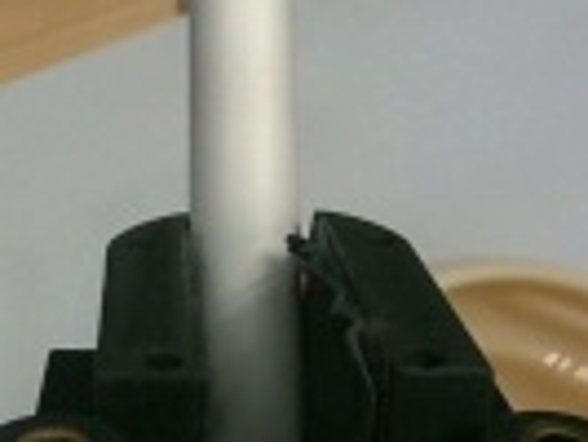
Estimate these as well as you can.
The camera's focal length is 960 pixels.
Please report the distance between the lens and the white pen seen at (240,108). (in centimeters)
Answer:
10.9 centimeters
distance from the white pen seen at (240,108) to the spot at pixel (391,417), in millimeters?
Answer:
45 millimeters
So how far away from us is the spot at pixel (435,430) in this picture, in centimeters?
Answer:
7.8 centimeters
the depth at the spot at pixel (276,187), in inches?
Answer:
4.2 inches
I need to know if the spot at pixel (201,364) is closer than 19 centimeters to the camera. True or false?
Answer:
true
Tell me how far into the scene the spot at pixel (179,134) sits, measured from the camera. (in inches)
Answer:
13.9 inches
